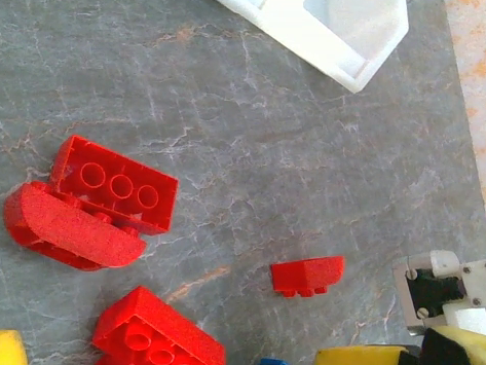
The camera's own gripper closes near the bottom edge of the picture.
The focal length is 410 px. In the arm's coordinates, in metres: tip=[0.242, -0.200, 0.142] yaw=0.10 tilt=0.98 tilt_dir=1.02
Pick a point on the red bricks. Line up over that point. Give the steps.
Red bricks: at (160, 341)
Where the gripper would land: (37, 330)
Error right in the image ≈ 0.052 m
Error up in the image ≈ -0.006 m
Image right, in the arm's axes = (cos(yaw), sin(yaw)) = (cos(0.10), sin(0.10)) = (0.995, 0.100)
Image up, in the arm's axes = (-sin(yaw), cos(yaw)) = (-0.100, 0.995)
Move = error right · image right + error up · image up = 0.052 · (0.995, 0.100) + (-0.006) · (-0.100, 0.995) = (0.052, -0.001) m
Goal = tip + move = (0.242, -0.200) + (0.052, -0.001) = (0.294, -0.201) m
Distance to move = √(0.052² + (-0.001)²) = 0.052 m
Lined up already (within 0.02 m)? 0.052 ≥ 0.02, so no
